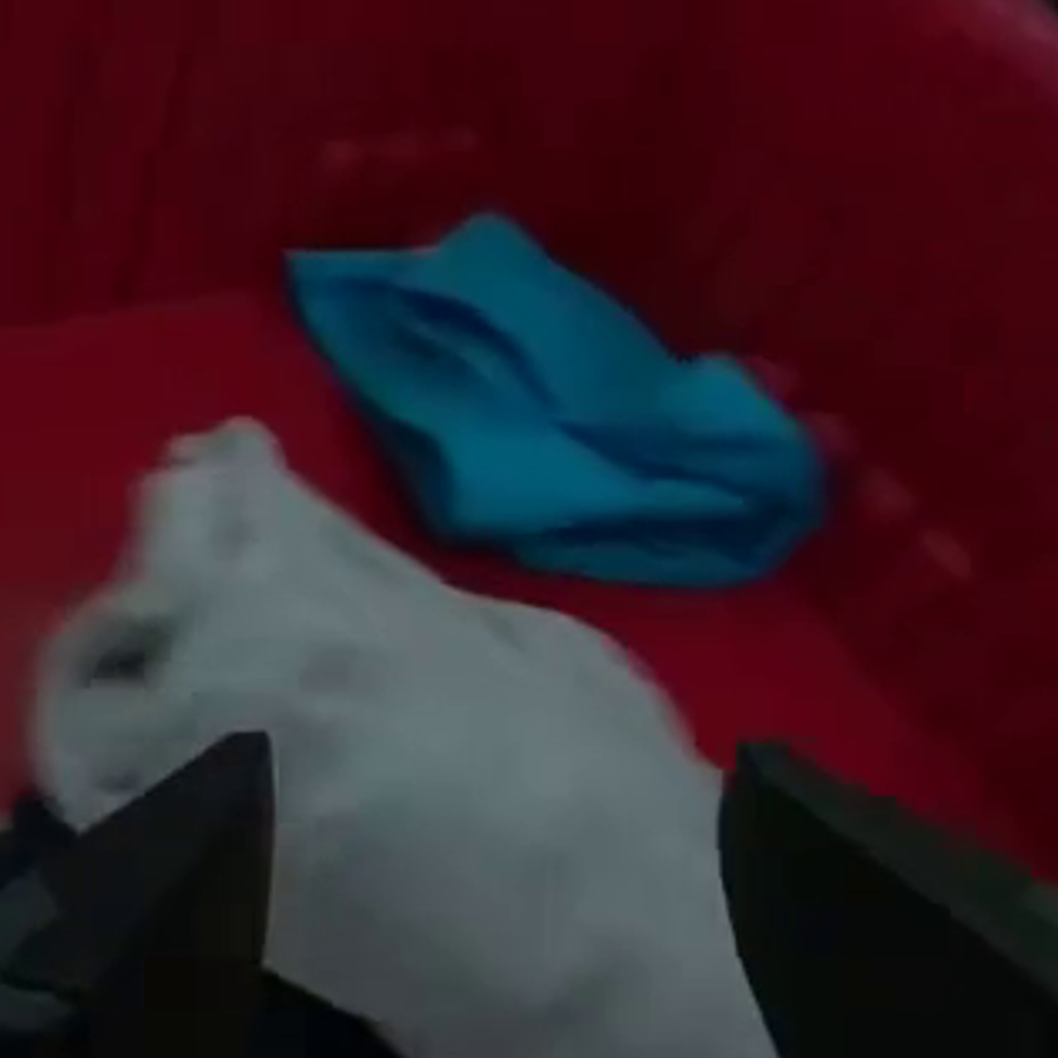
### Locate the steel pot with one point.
The camera can't see the steel pot from here.

